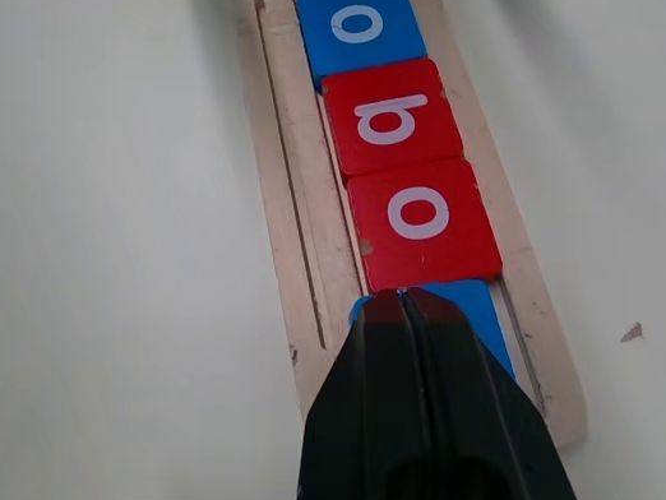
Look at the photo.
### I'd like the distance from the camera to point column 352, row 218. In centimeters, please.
10.9 centimeters

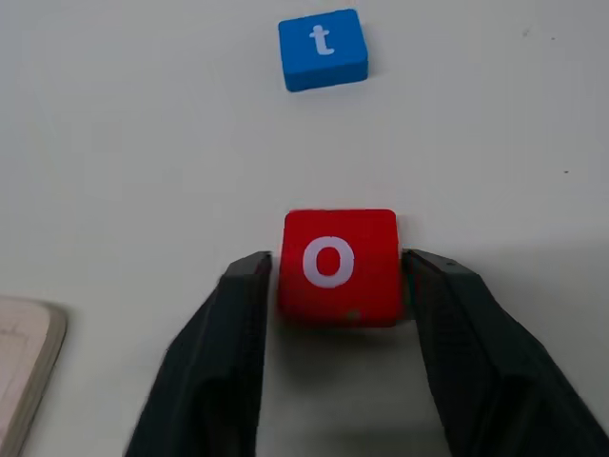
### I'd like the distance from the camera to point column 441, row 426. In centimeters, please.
8.1 centimeters

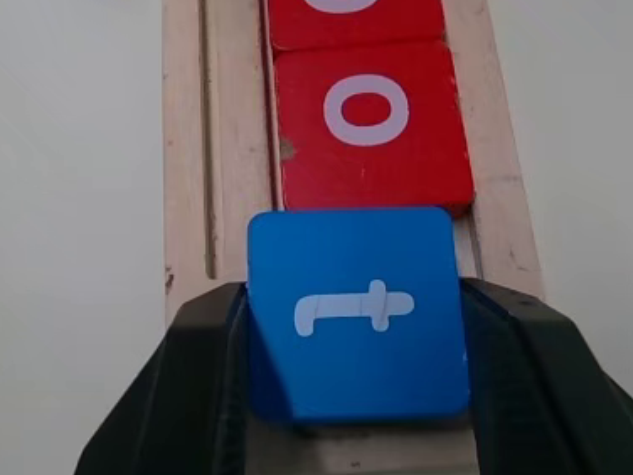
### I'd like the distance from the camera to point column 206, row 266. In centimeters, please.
10.2 centimeters

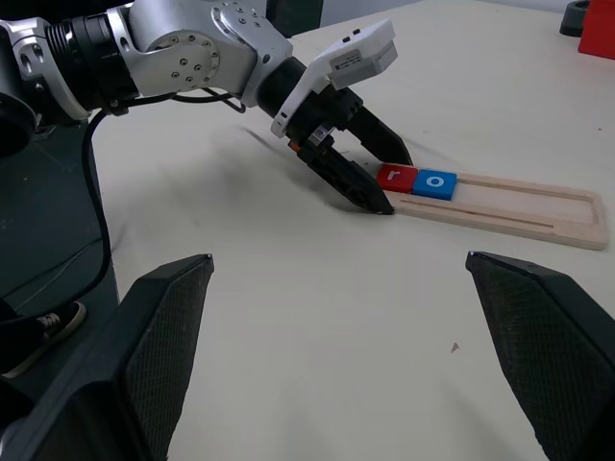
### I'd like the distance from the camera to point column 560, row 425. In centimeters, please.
6.7 centimeters

